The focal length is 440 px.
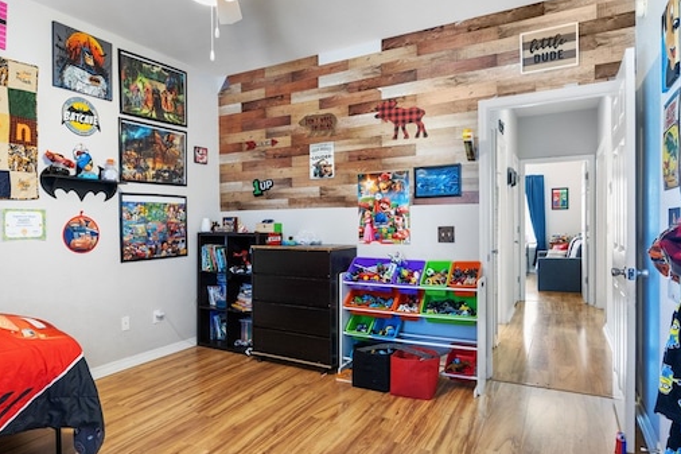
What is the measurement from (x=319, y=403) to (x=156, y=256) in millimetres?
1984

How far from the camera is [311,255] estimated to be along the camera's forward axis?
3.54m

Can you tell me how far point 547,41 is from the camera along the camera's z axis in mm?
3196

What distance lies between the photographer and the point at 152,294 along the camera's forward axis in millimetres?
3788

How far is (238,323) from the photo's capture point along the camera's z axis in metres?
4.17

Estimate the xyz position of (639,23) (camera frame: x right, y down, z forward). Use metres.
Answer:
(1.79, -1.22, 2.80)

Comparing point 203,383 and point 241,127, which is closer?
point 203,383

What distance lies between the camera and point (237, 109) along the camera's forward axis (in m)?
4.46

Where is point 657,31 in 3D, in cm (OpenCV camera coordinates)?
(157, -97, 233)

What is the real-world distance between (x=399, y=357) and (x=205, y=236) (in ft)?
7.30

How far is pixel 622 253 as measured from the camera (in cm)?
255

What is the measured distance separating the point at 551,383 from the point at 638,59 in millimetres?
2217

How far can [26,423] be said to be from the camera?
1.85 meters

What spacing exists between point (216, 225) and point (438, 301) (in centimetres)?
227

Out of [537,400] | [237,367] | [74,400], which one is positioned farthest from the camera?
[237,367]

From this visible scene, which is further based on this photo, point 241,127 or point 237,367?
point 241,127

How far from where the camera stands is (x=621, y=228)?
2.63m

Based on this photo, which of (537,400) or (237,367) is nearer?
(537,400)

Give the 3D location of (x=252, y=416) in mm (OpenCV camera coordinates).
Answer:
(-544, 1163, 2659)

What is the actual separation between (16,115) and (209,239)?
1.93m

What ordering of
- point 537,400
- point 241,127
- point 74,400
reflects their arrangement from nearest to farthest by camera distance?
point 74,400
point 537,400
point 241,127

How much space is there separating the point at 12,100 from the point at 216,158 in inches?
76.9

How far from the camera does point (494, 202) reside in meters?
3.87
